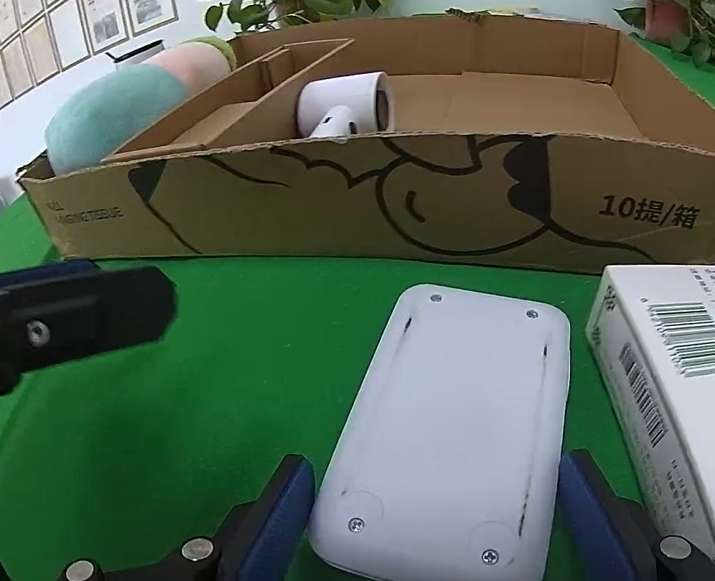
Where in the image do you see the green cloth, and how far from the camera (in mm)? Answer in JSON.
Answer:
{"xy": [220, 420], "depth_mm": 163}

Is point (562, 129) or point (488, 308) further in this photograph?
point (562, 129)

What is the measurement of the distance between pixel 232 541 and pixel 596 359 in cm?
14.4

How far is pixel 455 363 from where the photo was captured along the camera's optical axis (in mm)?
126

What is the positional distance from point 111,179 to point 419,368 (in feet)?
0.648

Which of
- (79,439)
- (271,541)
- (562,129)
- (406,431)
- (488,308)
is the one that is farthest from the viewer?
(562,129)

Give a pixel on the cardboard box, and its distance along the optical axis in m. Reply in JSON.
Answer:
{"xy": [435, 205], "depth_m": 0.184}

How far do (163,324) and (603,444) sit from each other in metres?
0.143

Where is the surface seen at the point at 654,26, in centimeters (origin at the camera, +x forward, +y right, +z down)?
(74.6, 66.3, -67.7)

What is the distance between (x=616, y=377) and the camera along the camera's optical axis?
13.4 centimetres

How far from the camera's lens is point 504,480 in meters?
0.096

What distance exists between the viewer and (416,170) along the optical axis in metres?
0.174

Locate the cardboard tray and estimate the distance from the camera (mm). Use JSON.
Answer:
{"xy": [399, 205], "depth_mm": 189}

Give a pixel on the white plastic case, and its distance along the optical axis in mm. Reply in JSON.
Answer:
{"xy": [449, 434], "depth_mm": 109}

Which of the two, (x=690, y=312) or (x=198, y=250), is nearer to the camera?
(x=690, y=312)

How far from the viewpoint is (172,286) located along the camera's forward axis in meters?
0.107

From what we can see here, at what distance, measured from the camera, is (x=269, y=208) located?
207 mm

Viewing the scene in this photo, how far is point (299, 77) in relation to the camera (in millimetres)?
287

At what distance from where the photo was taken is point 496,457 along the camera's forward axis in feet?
0.331

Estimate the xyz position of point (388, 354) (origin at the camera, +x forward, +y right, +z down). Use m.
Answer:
(0.136, 0.009, 0.020)

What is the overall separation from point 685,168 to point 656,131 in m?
0.182
